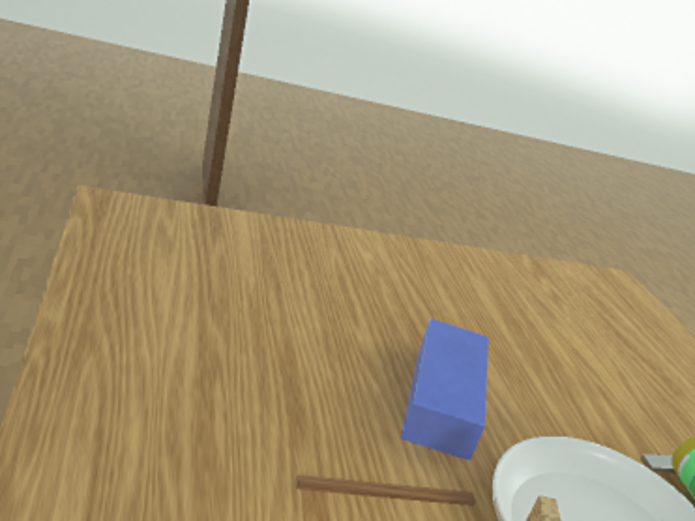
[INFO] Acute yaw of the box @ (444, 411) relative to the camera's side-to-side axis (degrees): 78 deg
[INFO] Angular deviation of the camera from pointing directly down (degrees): 65 deg
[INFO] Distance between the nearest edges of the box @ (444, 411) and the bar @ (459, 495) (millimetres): 48mm
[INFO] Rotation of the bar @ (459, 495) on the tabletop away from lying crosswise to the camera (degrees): 5 deg
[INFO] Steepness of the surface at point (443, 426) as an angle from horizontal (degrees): 90 deg
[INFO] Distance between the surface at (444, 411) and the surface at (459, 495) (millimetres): 80mm
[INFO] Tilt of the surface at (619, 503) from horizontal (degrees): 1 deg
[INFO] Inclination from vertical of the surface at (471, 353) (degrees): 90 deg
